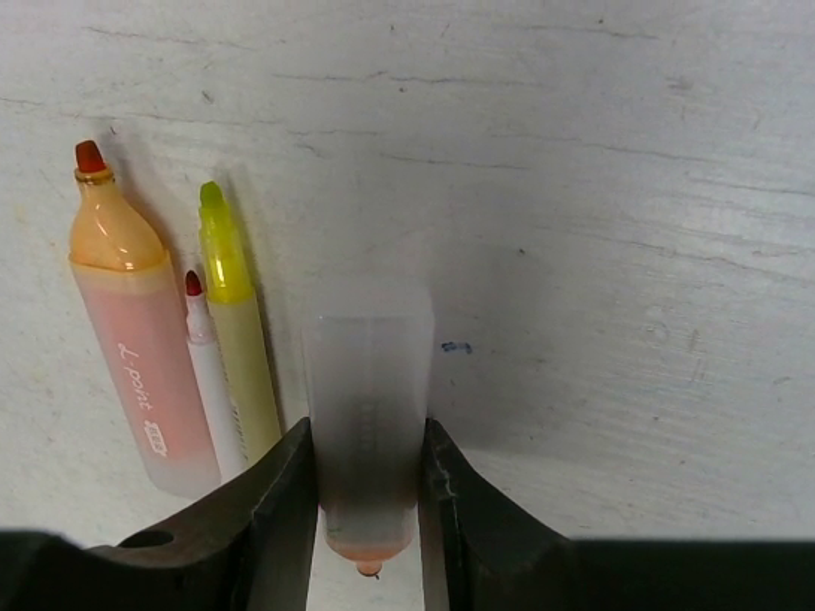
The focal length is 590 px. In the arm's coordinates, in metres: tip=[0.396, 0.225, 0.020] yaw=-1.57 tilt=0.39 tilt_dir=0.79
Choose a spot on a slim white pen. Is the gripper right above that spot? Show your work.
Slim white pen: at (202, 336)
Where the gripper would land: (371, 432)
Gap right in the image ≈ -0.041 m
Gap up in the image ≈ 0.025 m
Image right, in the arm's axes = (cos(yaw), sin(yaw)) = (cos(-1.57), sin(-1.57)) = (0.001, -1.000)
Image up, in the arm's axes = (-sin(yaw), cos(yaw)) = (1.000, 0.001)
Move = gap right × image right + gap up × image up = -0.041 × (0.001, -1.000) + 0.025 × (1.000, 0.001) = (0.025, 0.041) m
Target = tip + move = (0.396, 0.225) + (0.025, 0.041) = (0.421, 0.266) m
Distance to move = √(0.025² + 0.041²) = 0.048 m
Lined up (within 0.02 m)? 0.048 ≥ 0.02, so no
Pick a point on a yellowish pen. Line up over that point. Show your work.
Yellowish pen: at (232, 295)
Where the gripper would land: (371, 432)
Gap right in the image ≈ -0.029 m
Gap up in the image ≈ 0.039 m
Image right, in the arm's axes = (cos(yaw), sin(yaw)) = (cos(-1.57), sin(-1.57)) = (0.001, -1.000)
Image up, in the arm's axes = (-sin(yaw), cos(yaw)) = (1.000, 0.001)
Move = gap right × image right + gap up × image up = -0.029 × (0.001, -1.000) + 0.039 × (1.000, 0.001) = (0.039, 0.029) m
Target = tip + move = (0.396, 0.225) + (0.039, 0.029) = (0.435, 0.254) m
Distance to move = √(0.039² + 0.029²) = 0.049 m
Lined up already (within 0.02 m)? 0.049 ≥ 0.02, so no
